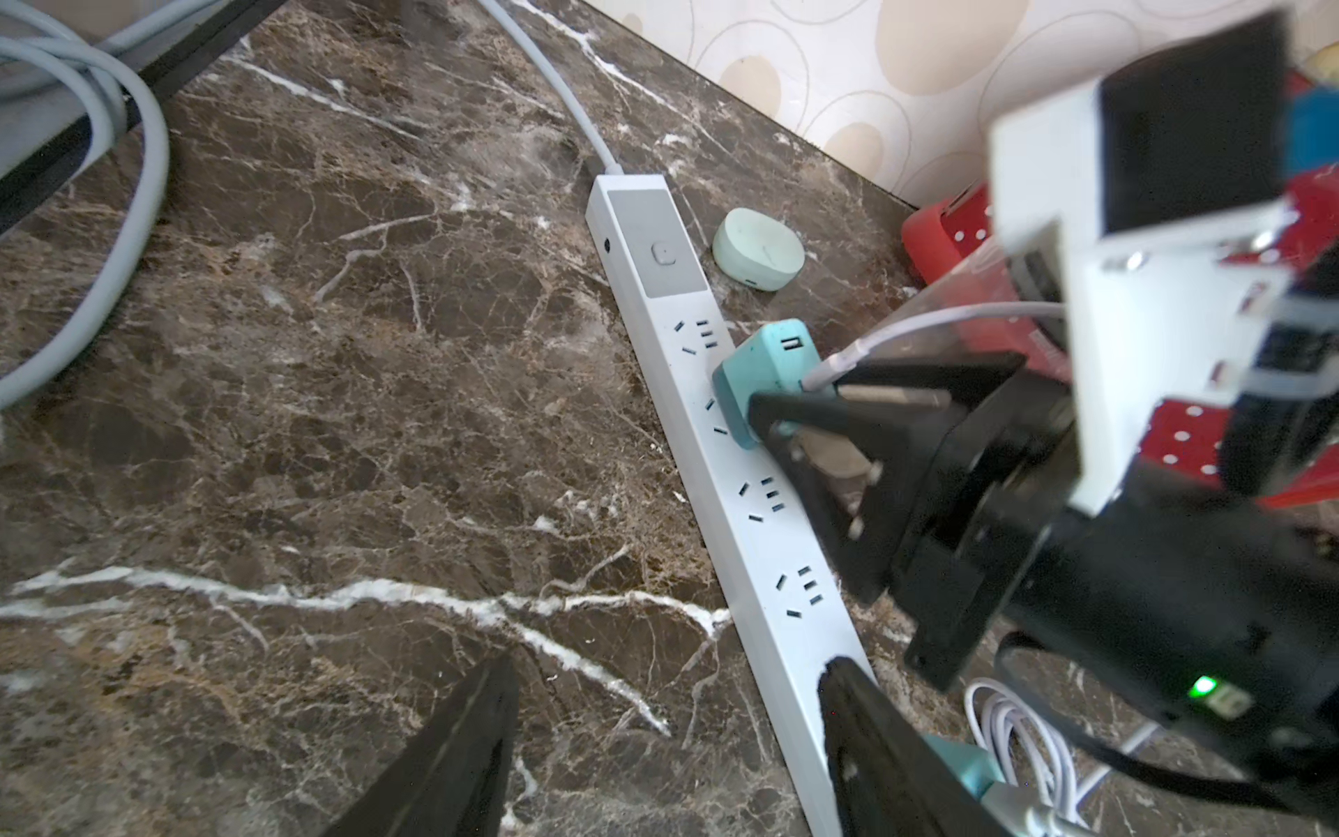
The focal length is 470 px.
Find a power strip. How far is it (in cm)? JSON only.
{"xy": [792, 620], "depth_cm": 20.8}
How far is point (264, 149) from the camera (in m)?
0.23
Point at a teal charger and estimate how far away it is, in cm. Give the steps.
Position in the image: (774, 358)
Opposite edges: (725, 420), (804, 325)
Span in pixels = √((804 - 725)² + (420 - 325)²) = 124 px
Physical span ≈ 5.4 cm
Depth = focal length × physical span / span in pixels = 470 × 5.4 / 124 = 20.5 cm
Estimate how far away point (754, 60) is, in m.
0.40
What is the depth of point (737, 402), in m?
0.21
